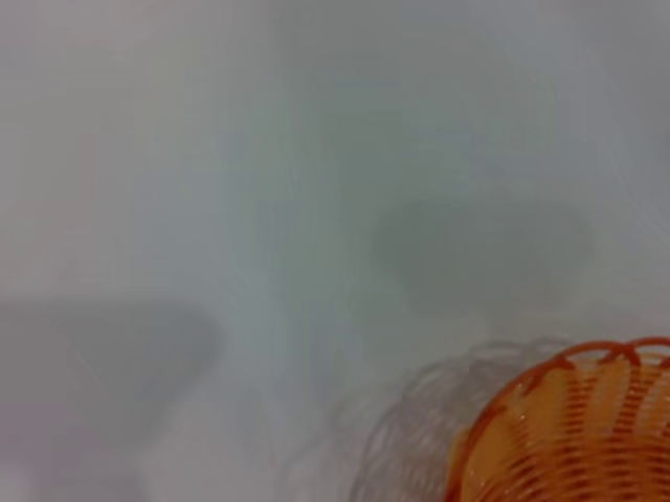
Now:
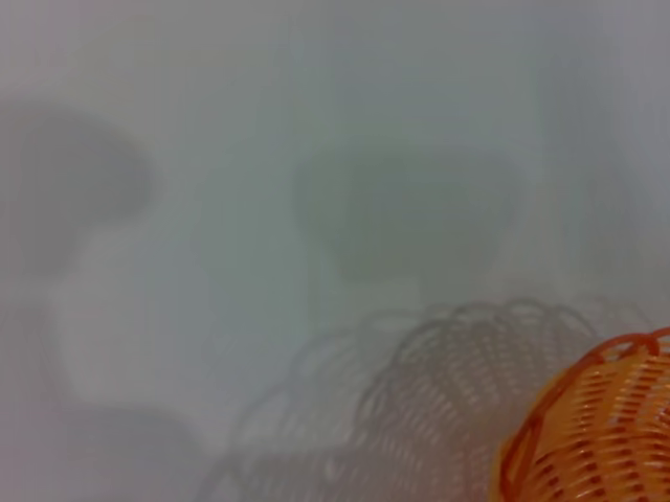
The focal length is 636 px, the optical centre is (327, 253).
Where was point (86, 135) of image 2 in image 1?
[329, 261]
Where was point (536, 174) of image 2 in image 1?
[662, 178]
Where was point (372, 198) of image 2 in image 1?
[538, 242]
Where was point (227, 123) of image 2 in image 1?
[415, 220]
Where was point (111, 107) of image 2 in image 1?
[337, 236]
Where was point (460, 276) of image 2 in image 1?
[631, 284]
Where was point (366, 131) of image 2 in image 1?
[515, 190]
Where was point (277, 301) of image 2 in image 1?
[498, 346]
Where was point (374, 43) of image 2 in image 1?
[496, 119]
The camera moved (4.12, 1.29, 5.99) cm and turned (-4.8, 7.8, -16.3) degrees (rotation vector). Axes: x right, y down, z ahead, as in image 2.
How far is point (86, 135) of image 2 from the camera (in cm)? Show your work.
In image 1: (329, 261)
Lens distortion: small
Corrected for the turn = (329, 261) rotated by (4.8, -7.8, 16.3) degrees = (248, 196)
Shift in x = 248 - 86 = 162 px
Pixels from centre = 248 - 327 = -79 px
Depth = (focal length · move right - pixels from centre · move ahead) / shift = (636 · 4.12 - (-79) · 5.99) / 162 = (2620.32 - (-473.21)) / 162 = 3093.53 / 162 = 19.1 cm
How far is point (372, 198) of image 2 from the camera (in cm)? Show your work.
In image 1: (538, 242)
Lens distortion: small
Corrected for the turn = (538, 242) rotated by (4.8, -7.8, 16.3) degrees = (449, 236)
Shift in x = 449 - 372 = 77 px
Pixels from centre = 449 - 327 = 122 px
Depth = (focal length · move right - pixels from centre · move ahead) / shift = (636 · 4.12 - 122 · 5.99) / 77 = (2620.32 - 730.78) / 77 = 1889.54 / 77 = 24.5 cm
